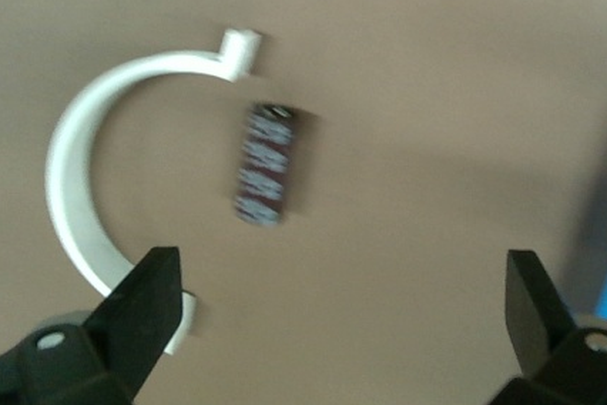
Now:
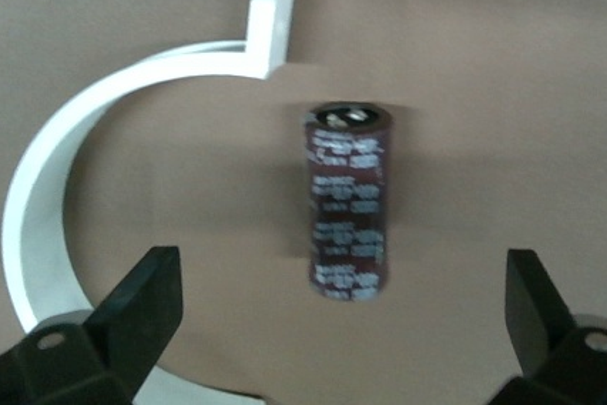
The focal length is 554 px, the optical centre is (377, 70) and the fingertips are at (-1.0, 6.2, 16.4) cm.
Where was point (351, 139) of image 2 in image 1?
[275, 125]
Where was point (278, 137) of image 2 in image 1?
[232, 117]
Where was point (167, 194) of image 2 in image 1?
[156, 143]
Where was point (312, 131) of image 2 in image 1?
[250, 115]
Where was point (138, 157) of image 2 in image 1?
[143, 117]
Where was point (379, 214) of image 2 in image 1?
[285, 174]
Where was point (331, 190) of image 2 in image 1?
[255, 152]
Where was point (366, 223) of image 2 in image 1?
[274, 176]
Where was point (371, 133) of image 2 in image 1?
[289, 124]
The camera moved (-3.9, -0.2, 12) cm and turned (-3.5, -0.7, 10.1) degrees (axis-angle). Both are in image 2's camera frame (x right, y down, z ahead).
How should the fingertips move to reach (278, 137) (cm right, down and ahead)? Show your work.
Match in image 1: (232, 117)
Lens distortion: small
Corrected for the turn = (232, 117) rotated by (3.5, 0.7, -10.1) degrees = (247, 107)
Disparity in x = 247 - 278 = -31 px
Pixels from centre = 247 - 377 = -130 px
Depth = (focal length * move right - pixels from centre * move ahead) / disparity = (554 * (-3.9) - (-130) * 12) / (-31) = (-2160.6 - (-1560)) / (-31) = -600.6 / (-31) = 19.4 cm
Right of the camera = (x - centre x) * depth / focal length = (278 - 377) * 19.4 / 554 = -3.5 cm
Down from the camera = (y - centre y) * depth / focal length = (137 - 70) * 19.4 / 554 = 2.3 cm
Offset = (right, down, depth) - fingertips = (-3.5, 2.3, 19.4) - (-1.0, 6.2, 16.4) = (-2.5, -3.9, 3.0) cm
Between the fingers? no
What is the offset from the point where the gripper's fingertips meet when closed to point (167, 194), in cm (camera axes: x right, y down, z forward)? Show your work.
Match in image 1: (156, 143)
Lens distortion: small
Corrected for the turn = (156, 143) rotated by (3.5, 0.7, -10.1) degrees = (179, 145)
Disparity in y = 145 - 194 = -49 px
Pixels from centre = 145 - 70 = 75 px
Depth = (focal length * move down - pixels from centre * move ahead) / disparity = (554 * (-0.2) - 75 * 12) / (-49) = (-110.8 - 900) / (-49) = -1010.8 / (-49) = 20.6 cm
Right of the camera = (x - centre x) * depth / focal length = (167 - 377) * 20.6 / 554 = -7.8 cm
Down from the camera = (y - centre y) * depth / focal length = (194 - 70) * 20.6 / 554 = 4.6 cm
Offset = (right, down, depth) - fingertips = (-7.8, 4.6, 20.6) - (-1.0, 6.2, 16.4) = (-6.8, -1.6, 4.2) cm
Between the fingers? no
